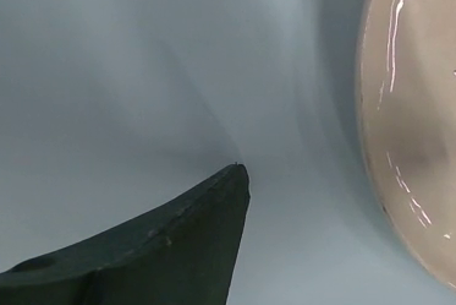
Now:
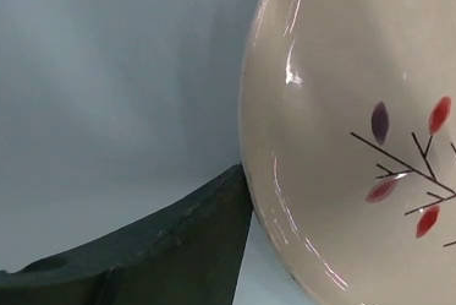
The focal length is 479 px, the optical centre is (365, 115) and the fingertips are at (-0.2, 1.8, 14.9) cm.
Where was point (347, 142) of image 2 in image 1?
[450, 80]
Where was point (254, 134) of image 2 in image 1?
[368, 59]
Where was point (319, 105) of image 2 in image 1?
[429, 40]
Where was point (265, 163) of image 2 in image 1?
[374, 88]
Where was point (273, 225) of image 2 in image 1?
[372, 153]
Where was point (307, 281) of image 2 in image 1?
[394, 215]
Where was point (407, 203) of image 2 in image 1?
out of view
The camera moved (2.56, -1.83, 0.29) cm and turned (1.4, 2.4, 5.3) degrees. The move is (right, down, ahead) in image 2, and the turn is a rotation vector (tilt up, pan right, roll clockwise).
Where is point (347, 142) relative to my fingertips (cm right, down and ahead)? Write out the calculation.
In image 1: (450, 80)
Lens distortion: small
With the camera's turn undone = (450, 80) rotated by (-1.4, -2.4, -5.3) degrees = (426, 85)
Parallax in x = 426 - 347 = 79 px
Pixels from centre = 426 - 365 = 61 px
Depth = (focal length · move right - pixels from centre · move ahead) / parallax = (479 · 2.56 - 61 · 0.29) / 79 = (1226.24 - 17.69) / 79 = 1208.55 / 79 = 15.3 cm
Right of the camera = (x - centre x) · depth / focal length = (347 - 365) · 15.3 / 479 = -0.6 cm
Down from the camera = (y - centre y) · depth / focal length = (142 - 115) · 15.3 / 479 = 0.9 cm
From the fingertips = (right, down, depth) - fingertips = (-0.6, 0.9, 15.3) - (-0.2, 1.8, 14.9) = (-0.4, -0.9, 0.4) cm
Between the fingers? maybe
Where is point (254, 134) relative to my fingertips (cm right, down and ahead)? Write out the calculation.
In image 1: (368, 59)
Lens distortion: small
With the camera's turn undone = (368, 59) rotated by (-1.4, -2.4, -5.3) degrees = (343, 72)
Parallax in x = 343 - 254 = 89 px
Pixels from centre = 343 - 365 = -22 px
Depth = (focal length · move right - pixels from centre · move ahead) / parallax = (479 · 2.56 - (-22) · 0.29) / 89 = (1226.24 - (-6.38)) / 89 = 1232.62 / 89 = 13.8 cm
Right of the camera = (x - centre x) · depth / focal length = (254 - 365) · 13.8 / 479 = -3.2 cm
Down from the camera = (y - centre y) · depth / focal length = (134 - 115) · 13.8 / 479 = 0.5 cm
From the fingertips = (right, down, depth) - fingertips = (-3.2, 0.5, 13.8) - (-0.2, 1.8, 14.9) = (-3.0, -1.3, -1.1) cm
Between the fingers? maybe
